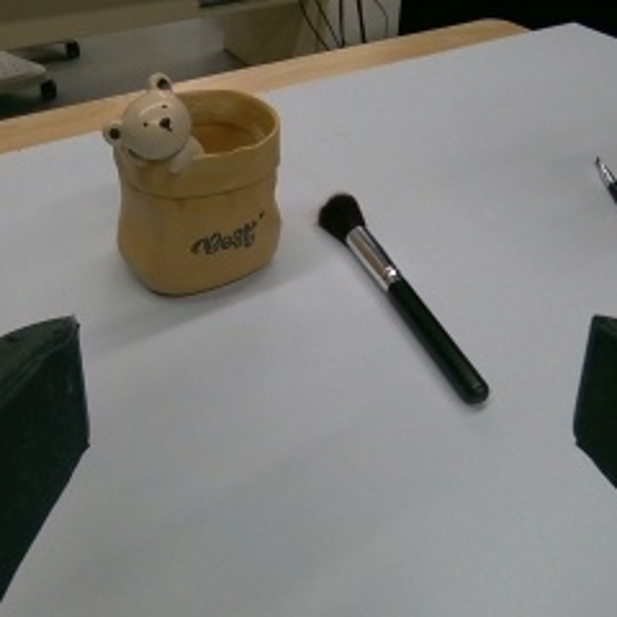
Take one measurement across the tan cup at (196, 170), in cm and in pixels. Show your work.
Physical span ≈ 10.1 cm
Edges: (196, 91), (196, 291)
Span in the image = 291 - 91 = 200 px
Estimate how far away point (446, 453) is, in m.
0.226
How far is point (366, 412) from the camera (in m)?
0.239
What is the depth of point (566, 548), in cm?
19.9
